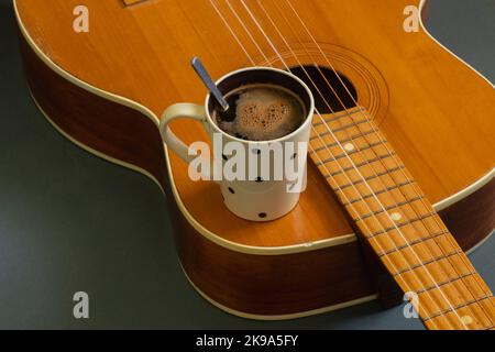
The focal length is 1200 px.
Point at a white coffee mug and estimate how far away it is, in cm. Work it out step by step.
Pixel: (254, 186)
Endpoints: (219, 79), (283, 215)
Size in the image = √((283 - 219)² + (215 - 79)²) = 150 px
True size ≈ 11.8 cm
Depth = focal length · true size / size in the image = 1200 · 11.8 / 150 = 94.4 cm
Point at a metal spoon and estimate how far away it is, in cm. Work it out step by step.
Pixel: (209, 83)
Endpoints: (193, 58), (227, 109)
Size in the image = √((227 - 193)² + (109 - 58)²) = 61 px
True size ≈ 4.7 cm
Depth = focal length · true size / size in the image = 1200 · 4.7 / 61 = 92.5 cm
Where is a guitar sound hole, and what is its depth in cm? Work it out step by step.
Pixel: (328, 88)
Endpoints: (296, 66), (354, 106)
Size in the image = √((354 - 296)² + (106 - 66)²) = 70 px
True size ≈ 6.3 cm
Depth = focal length · true size / size in the image = 1200 · 6.3 / 70 = 108.0 cm
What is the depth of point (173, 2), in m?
1.13
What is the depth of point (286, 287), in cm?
101.5
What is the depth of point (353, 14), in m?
1.11
